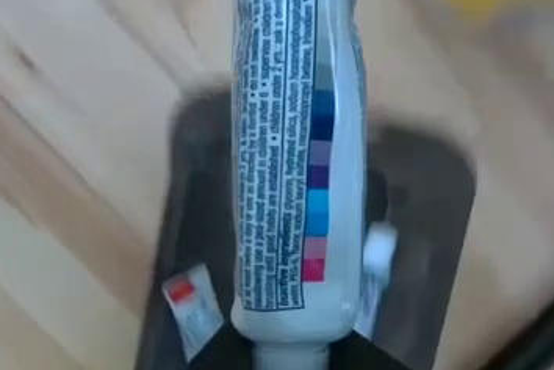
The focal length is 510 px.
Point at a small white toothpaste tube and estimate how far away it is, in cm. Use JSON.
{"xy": [298, 152], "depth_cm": 8.1}
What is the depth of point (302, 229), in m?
0.083
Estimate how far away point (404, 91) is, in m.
0.304
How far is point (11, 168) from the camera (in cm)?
29.1
